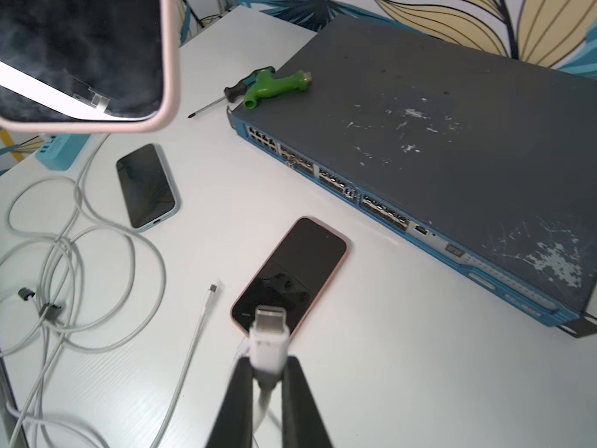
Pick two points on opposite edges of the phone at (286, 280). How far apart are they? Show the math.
True size ~ 7.2 cm
Opposite edges: (263, 265), (316, 301)
Apparent size = sqrt((316 - 263)**2 + (301 - 265)**2) = 64 px
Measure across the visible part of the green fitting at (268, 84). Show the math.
True size ~ 9.5 cm
Opposite edges: (245, 93), (307, 72)
Apparent size = sqrt((307 - 245)**2 + (93 - 72)**2) = 65 px
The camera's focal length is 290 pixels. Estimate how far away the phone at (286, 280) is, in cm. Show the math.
Depth = focal length * true size / apparent size = 290 * 7.2 / 64 = 32.6 cm
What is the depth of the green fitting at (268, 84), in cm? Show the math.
Depth = focal length * true size / apparent size = 290 * 9.5 / 65 = 42.4 cm
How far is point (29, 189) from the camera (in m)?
0.512
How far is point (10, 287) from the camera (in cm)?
41.4
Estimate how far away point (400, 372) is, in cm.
28.1
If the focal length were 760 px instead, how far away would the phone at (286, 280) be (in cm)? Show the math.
Depth = focal length * true size / apparent size = 760 * 7.2 / 64 = 85.5 cm
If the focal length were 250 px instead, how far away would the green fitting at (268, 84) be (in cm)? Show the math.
Depth = focal length * true size / apparent size = 250 * 9.5 / 65 = 36.5 cm
